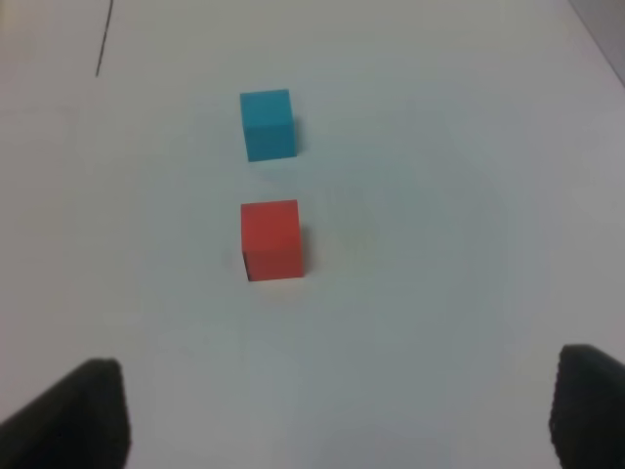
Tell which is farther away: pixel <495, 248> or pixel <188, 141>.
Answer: Pixel <188, 141>
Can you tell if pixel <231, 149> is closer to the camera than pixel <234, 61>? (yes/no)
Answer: Yes
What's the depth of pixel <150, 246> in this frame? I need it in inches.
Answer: 17.4 in
